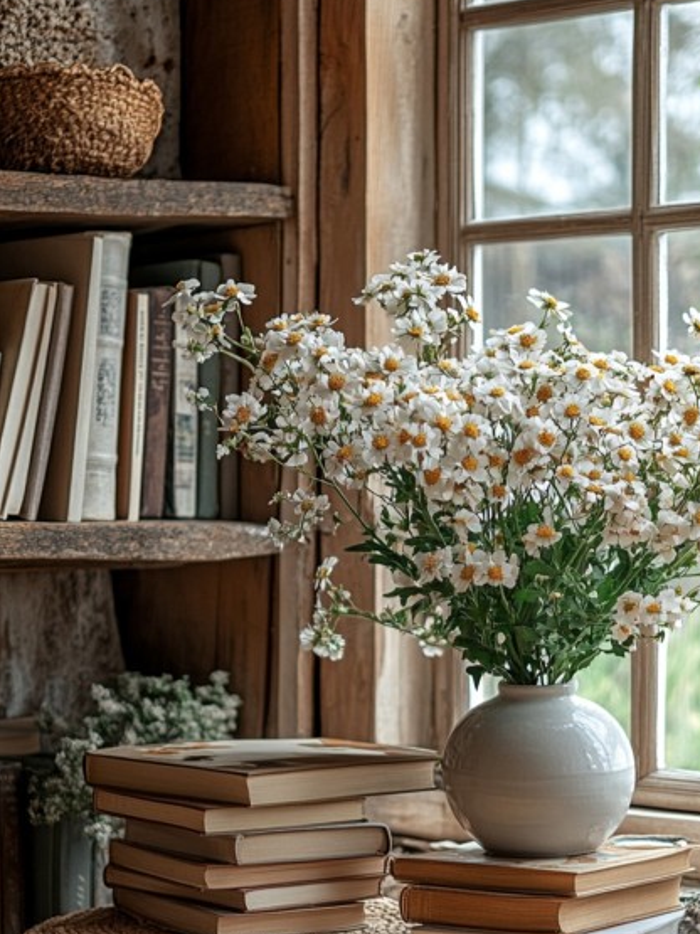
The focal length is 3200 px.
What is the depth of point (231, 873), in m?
2.826
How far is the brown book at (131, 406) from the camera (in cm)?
310.1
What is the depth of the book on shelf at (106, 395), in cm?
308.1
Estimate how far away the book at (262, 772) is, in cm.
285.8
